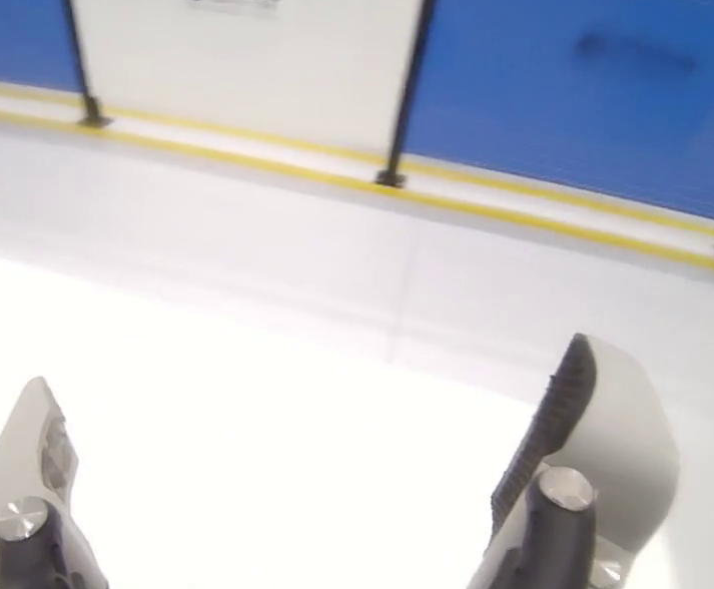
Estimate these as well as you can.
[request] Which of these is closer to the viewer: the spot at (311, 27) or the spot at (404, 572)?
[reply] I'd say the spot at (404, 572).
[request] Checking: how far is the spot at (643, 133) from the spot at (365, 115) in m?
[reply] About 1.06 m, straight-line.
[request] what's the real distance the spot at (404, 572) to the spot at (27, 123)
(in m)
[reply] Around 2.72 m, point to point.
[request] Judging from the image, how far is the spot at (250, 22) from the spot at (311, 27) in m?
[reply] Close to 0.25 m.
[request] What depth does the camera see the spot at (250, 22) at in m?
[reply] Roughly 1.99 m.
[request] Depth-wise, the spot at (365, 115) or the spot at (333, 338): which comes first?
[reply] The spot at (333, 338) sits closer.
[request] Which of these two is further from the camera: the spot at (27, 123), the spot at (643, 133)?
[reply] The spot at (27, 123) sits farther back.
